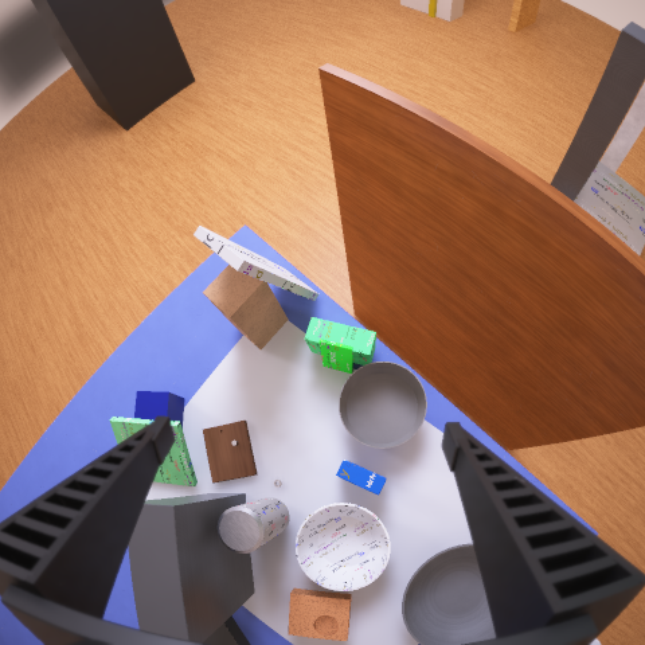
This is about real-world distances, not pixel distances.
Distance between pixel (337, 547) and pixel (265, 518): 140 mm
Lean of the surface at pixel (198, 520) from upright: 0°
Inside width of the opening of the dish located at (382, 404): 110 mm
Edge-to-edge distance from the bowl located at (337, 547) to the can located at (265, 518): 21 mm
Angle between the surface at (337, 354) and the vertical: 12°
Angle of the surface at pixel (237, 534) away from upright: 90°
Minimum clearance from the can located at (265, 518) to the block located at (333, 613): 83 mm
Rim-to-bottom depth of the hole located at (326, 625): 8 mm
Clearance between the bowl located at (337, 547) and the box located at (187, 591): 74 mm
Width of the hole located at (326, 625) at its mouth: 33 mm
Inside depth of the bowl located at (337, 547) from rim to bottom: 41 mm
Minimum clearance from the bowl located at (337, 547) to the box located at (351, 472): 22 mm
